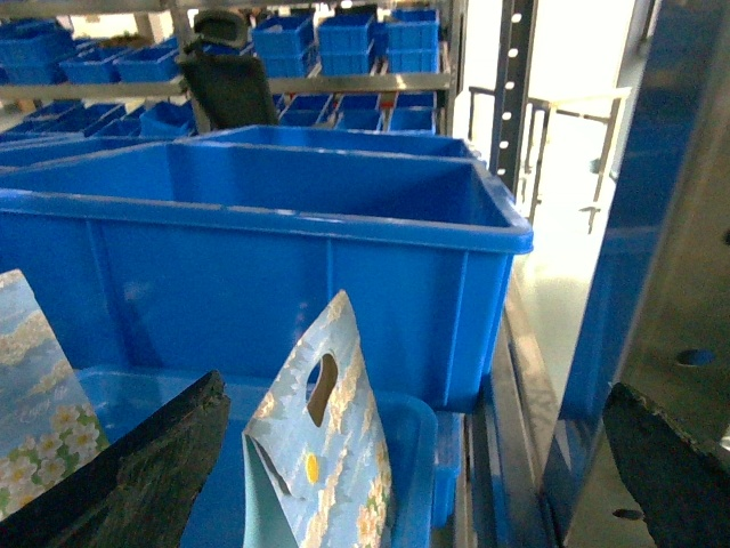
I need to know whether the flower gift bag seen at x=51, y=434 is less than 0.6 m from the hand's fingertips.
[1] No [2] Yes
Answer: 2
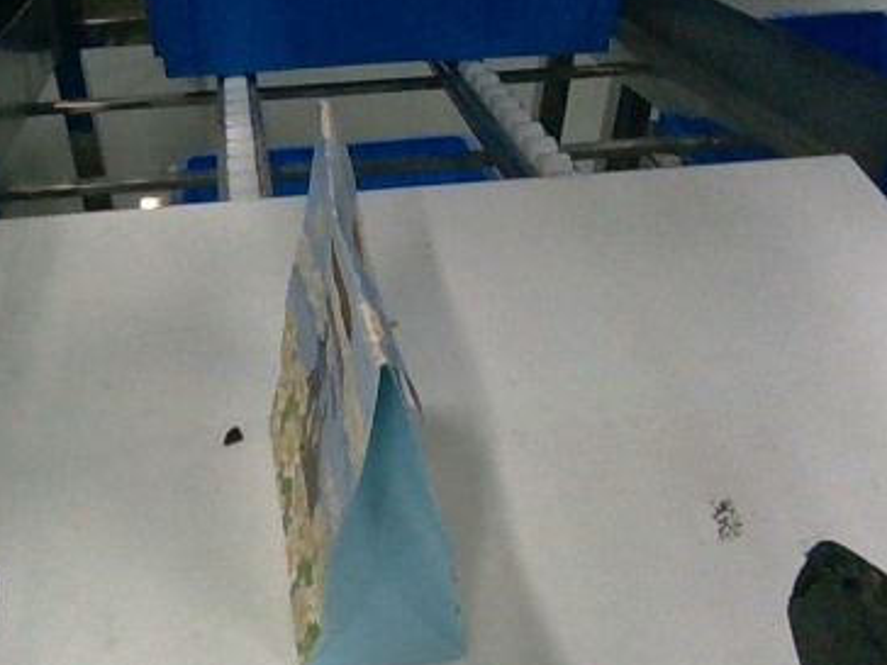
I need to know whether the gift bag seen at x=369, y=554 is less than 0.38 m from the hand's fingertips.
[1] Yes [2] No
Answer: 1
